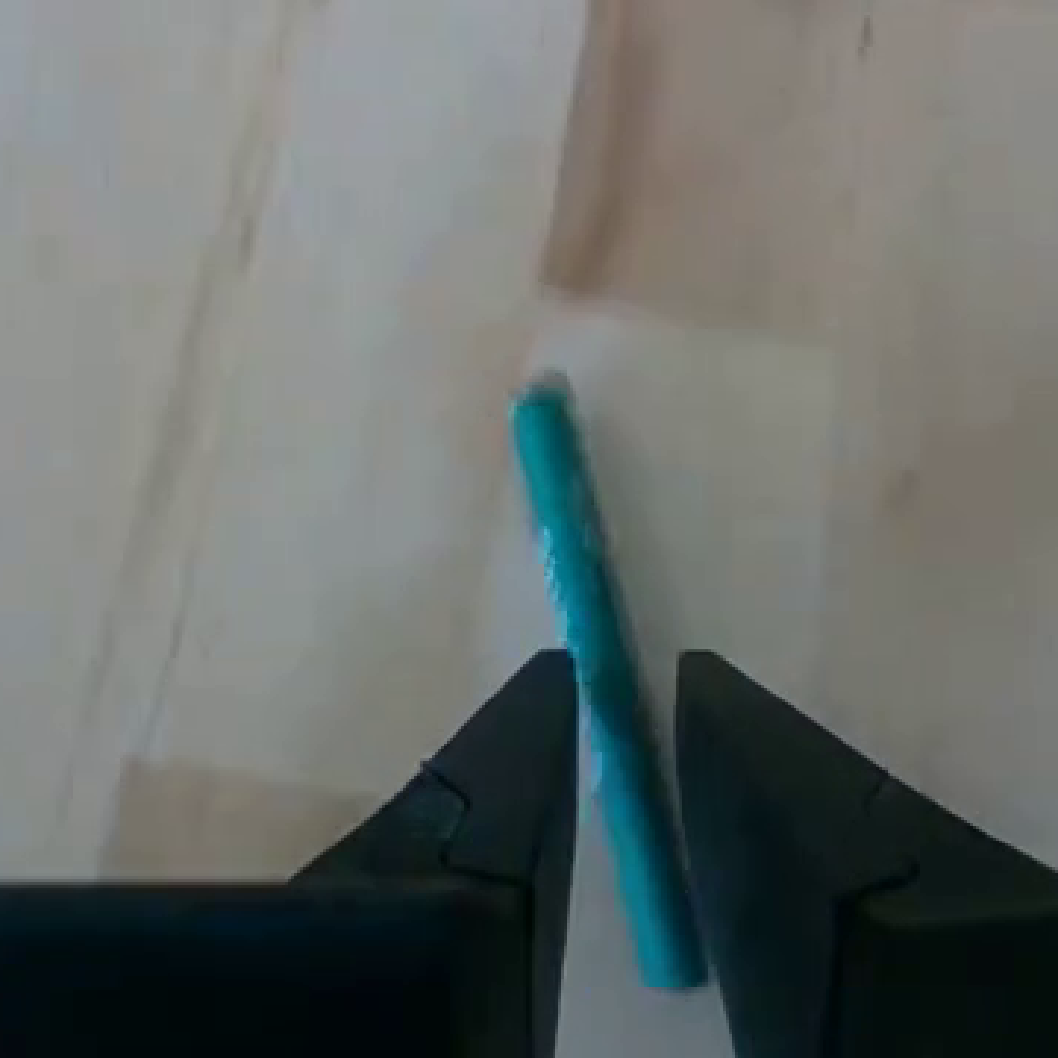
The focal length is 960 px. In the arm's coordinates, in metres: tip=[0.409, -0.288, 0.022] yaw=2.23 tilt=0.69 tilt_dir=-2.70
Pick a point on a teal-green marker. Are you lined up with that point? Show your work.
Teal-green marker: at (589, 601)
Spot straight below the gripper: (615, 716)
Error right in the picture ≈ -0.003 m
Error up in the picture ≈ 0.014 m
Picture right, in the arm's axes = (cos(yaw), sin(yaw)) = (cos(2.23), sin(2.23)) = (-0.612, 0.790)
Picture up, in the arm's axes = (-sin(yaw), cos(yaw)) = (-0.790, -0.612)
Move = error right * picture right + error up * picture up = -0.003 * (-0.612, 0.790) + 0.014 * (-0.790, -0.612) = (-0.009, -0.011) m
New position = tip + move = (0.409, -0.288) + (-0.009, -0.011) = (0.400, -0.299) m
Distance to move = sqrt((-0.009)^2 + (-0.011)^2) = 0.014 m
Lined up (within 0.02 m)? 0.014 < 0.02, so yes
